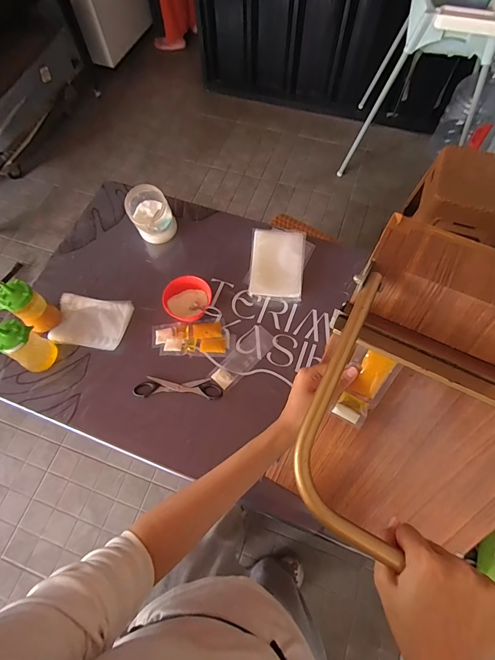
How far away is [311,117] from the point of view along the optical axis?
81.22 inches

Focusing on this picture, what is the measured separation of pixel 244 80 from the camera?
205.4 cm

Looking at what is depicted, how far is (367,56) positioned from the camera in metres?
1.75

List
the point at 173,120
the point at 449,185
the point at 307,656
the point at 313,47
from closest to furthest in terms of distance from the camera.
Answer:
the point at 307,656 < the point at 449,185 < the point at 313,47 < the point at 173,120

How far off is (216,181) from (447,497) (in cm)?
179.9

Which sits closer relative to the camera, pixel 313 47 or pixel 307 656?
pixel 307 656

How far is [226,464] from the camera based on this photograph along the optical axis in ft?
1.26

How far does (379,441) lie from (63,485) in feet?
4.15

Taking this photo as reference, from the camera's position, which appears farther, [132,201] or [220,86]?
[220,86]

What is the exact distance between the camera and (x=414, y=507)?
499 mm

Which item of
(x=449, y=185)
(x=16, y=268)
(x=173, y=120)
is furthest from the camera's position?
(x=173, y=120)

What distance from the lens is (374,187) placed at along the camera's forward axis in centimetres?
180.1

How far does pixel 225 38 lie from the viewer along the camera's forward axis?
6.270 feet

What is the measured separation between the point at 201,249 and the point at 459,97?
166.6 cm

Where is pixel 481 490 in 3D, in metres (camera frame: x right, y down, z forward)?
(0.306, 0.210, 0.448)

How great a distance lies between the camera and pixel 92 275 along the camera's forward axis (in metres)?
0.82

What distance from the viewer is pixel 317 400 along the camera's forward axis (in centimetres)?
32.0

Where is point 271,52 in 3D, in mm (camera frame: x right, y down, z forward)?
(132, -1551, 1910)

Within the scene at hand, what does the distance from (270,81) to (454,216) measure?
1.49 m

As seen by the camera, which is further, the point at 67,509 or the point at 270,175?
the point at 270,175

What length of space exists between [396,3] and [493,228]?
1.18 meters

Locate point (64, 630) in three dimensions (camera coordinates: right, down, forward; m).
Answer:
(-0.121, 0.199, 0.226)

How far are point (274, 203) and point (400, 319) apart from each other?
1.55 metres
